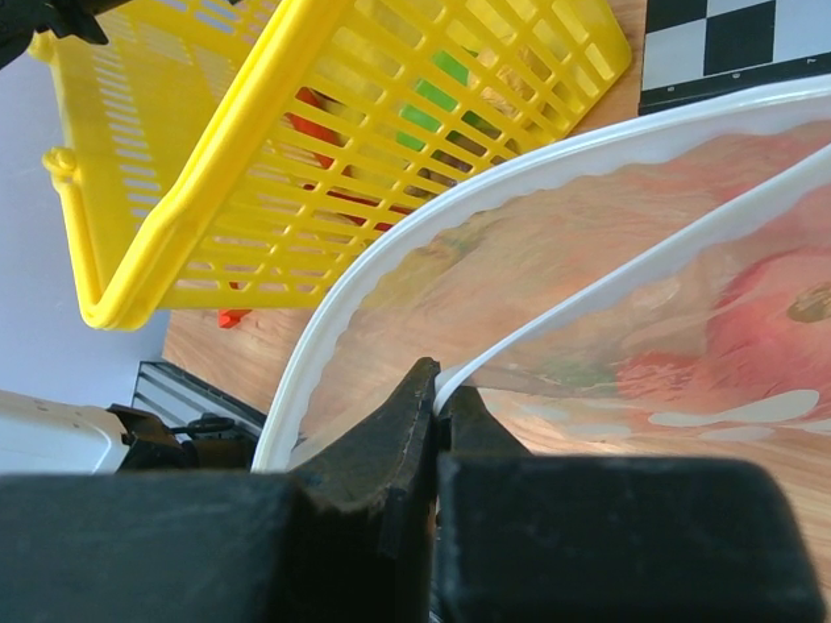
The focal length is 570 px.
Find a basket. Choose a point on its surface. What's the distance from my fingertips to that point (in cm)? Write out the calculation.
Where the fingertips would meet: at (441, 372), depth ≈ 14.9 cm
Basket: at (278, 116), depth ≈ 23.8 cm
Forward = object depth - fingertip depth = 23.8 - 14.9 = 8.9 cm
Right of the fingertips ≈ -7.3 cm
Down from the fingertips ≈ -9.7 cm
Distance = √(forward² + right² + down²) = √(8.9² + (-7.3)² + (-9.7)²) = 15.1 cm
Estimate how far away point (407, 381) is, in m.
0.126
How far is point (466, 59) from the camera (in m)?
0.290
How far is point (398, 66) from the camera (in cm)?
28.6
